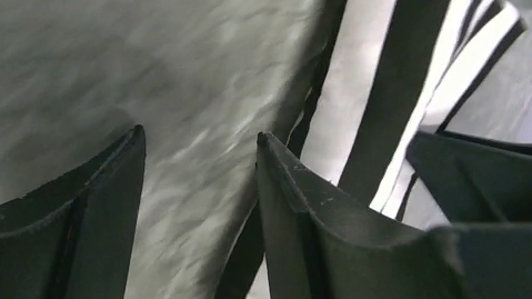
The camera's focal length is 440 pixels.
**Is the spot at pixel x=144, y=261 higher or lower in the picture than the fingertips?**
lower

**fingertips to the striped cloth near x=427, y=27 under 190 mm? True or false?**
true

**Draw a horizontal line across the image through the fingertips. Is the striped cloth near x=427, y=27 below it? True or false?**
false

